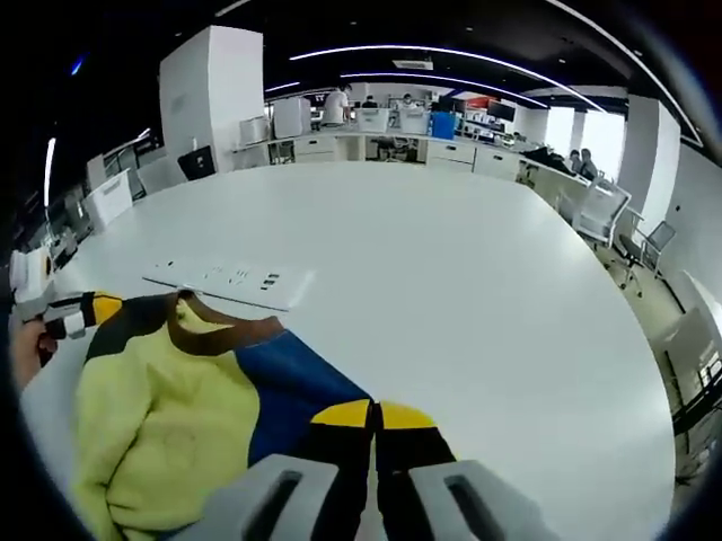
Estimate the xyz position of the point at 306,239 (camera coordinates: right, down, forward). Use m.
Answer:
(-0.083, -0.065, 0.295)

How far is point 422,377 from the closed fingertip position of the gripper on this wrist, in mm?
38

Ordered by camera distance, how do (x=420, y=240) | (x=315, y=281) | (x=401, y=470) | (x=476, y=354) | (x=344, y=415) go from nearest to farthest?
(x=401, y=470)
(x=344, y=415)
(x=476, y=354)
(x=315, y=281)
(x=420, y=240)

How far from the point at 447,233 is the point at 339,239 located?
147 mm

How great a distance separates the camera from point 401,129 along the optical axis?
169.2cm

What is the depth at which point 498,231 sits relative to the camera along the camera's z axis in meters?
0.324

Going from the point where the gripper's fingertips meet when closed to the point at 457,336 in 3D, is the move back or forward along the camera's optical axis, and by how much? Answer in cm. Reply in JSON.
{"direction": "forward", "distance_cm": 5.4}

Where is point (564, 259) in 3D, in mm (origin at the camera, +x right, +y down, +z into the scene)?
(299, -46, 274)

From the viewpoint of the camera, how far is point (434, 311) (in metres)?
0.202

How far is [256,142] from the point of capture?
178.6 cm

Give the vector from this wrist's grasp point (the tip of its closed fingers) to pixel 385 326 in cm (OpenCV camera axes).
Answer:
(0.1, -2.6, 6.3)

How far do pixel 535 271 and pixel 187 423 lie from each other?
381 millimetres

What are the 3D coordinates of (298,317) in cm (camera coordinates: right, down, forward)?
(-6.2, 2.4, 19.7)

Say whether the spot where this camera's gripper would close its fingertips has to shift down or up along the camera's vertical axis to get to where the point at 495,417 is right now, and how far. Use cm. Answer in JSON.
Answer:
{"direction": "down", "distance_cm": 3.1}

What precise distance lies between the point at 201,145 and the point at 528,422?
9.692 feet

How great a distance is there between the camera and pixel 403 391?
0.148 metres

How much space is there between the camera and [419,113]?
1.542 metres

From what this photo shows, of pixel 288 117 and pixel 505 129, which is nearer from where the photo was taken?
pixel 288 117

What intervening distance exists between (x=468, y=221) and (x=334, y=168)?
42.9 centimetres

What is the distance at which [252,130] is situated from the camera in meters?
1.679

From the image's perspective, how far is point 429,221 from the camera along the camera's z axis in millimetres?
335

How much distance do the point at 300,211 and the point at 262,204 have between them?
107 millimetres

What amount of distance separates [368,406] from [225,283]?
216 mm

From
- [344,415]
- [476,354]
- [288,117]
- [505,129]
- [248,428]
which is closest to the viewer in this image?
[344,415]

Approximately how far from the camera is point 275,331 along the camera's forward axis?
16.5 cm

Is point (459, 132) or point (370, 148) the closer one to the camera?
point (370, 148)

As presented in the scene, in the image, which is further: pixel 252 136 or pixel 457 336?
pixel 252 136
